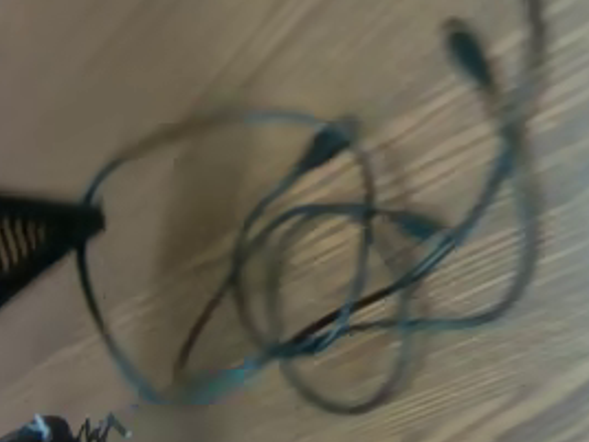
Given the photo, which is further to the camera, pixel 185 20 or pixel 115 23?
pixel 115 23

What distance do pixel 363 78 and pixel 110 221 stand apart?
0.265 meters

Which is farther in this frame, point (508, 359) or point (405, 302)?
point (405, 302)

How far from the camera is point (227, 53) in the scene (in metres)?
0.508

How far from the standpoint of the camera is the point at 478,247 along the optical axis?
1.170 ft

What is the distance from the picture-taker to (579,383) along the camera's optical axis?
0.313 meters

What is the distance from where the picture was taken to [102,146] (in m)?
0.613

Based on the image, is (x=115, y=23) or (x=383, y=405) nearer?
(x=383, y=405)

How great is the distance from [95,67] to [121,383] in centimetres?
25.5

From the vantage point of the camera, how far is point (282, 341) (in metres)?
0.455

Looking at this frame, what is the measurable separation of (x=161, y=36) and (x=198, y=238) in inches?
6.36

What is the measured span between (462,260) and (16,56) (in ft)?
1.726

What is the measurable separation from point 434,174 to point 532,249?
0.236 feet

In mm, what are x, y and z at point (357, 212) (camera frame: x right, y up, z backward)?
(38, 5, -416)

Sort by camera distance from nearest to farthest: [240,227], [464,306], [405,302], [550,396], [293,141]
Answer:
[550,396] → [464,306] → [405,302] → [293,141] → [240,227]

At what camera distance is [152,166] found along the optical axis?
0.563 meters

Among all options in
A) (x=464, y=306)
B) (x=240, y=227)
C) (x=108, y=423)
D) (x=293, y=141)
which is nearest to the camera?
(x=464, y=306)

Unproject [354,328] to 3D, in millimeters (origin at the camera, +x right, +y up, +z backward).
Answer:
(36, -62, -413)

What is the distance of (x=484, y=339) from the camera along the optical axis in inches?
13.82

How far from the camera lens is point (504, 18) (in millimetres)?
352

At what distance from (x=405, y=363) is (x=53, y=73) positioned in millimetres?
442

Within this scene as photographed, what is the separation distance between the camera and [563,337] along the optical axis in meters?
0.320

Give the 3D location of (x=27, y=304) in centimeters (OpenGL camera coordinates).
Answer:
(-22.4, -7.2, -68.0)
